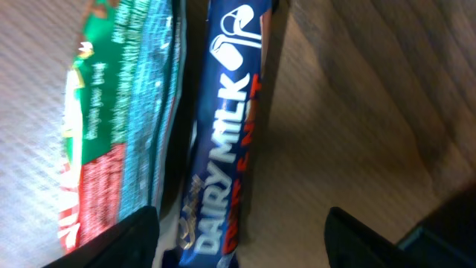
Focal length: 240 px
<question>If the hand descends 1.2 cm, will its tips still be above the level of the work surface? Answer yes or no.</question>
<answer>yes</answer>
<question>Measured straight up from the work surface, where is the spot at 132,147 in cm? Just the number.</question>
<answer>2.6</answer>
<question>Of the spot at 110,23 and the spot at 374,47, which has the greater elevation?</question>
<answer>spot at 110,23</answer>
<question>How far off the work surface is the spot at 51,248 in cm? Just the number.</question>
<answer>0.0</answer>
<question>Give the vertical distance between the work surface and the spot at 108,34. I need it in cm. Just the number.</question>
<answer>3.1</answer>
